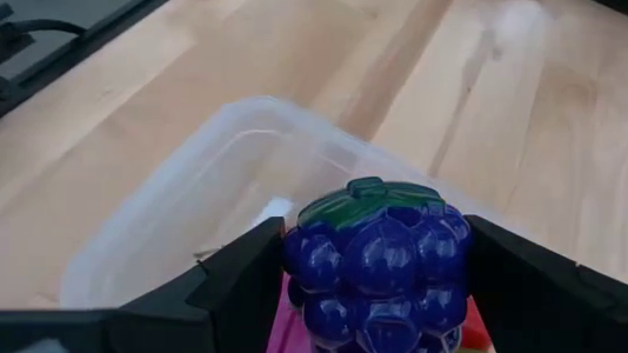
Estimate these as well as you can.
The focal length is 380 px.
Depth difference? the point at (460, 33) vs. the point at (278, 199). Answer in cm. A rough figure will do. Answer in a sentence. Compared with the point at (278, 199), the point at (460, 33) is farther from the lens by 10 cm.
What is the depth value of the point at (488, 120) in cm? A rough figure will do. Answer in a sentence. In camera coordinates, the point at (488, 120) has a depth of 26 cm.
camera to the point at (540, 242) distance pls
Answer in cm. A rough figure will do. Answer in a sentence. The point at (540, 242) sits 22 cm from the camera.
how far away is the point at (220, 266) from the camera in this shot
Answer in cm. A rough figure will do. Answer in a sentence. Seen from the camera, the point at (220, 266) lies at a depth of 8 cm.
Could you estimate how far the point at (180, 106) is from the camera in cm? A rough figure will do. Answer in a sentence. In camera coordinates, the point at (180, 106) has a depth of 23 cm.
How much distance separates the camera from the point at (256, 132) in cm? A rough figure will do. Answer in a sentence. The point at (256, 132) is at a depth of 23 cm.
